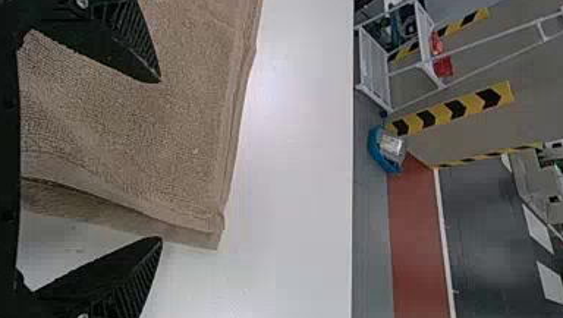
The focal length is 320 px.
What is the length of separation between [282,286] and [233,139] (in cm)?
14.1

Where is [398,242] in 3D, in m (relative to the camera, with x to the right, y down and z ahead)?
(0.775, 0.555, 2.099)

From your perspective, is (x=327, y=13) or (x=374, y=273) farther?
(x=374, y=273)

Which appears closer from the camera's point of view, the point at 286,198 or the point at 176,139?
the point at 176,139

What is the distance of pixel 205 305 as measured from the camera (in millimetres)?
240

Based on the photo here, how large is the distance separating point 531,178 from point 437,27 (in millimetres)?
5254

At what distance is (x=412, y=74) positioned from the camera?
7.622 feet

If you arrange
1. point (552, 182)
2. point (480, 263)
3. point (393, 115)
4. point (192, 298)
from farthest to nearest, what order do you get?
point (552, 182) → point (480, 263) → point (393, 115) → point (192, 298)

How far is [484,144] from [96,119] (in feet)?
8.685

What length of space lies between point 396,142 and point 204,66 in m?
1.993

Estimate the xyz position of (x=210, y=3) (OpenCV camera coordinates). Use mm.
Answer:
(-67, -146, 299)

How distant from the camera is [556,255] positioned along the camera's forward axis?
6589 millimetres

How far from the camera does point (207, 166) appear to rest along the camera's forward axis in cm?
25.3

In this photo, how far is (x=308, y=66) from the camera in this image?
414 millimetres

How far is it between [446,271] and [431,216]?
0.450 m

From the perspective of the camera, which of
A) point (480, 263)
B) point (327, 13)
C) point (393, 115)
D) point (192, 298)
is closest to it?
point (192, 298)

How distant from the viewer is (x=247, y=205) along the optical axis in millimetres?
290

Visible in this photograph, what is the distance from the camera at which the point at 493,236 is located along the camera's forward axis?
12.250 feet

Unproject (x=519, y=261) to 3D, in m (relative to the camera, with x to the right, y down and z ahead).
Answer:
(3.323, 1.432, 4.350)

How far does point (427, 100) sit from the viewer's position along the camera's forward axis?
210.9cm

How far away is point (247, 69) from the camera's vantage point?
31.5 cm

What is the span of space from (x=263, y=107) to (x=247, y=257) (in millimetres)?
153

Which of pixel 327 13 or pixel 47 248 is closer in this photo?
pixel 47 248
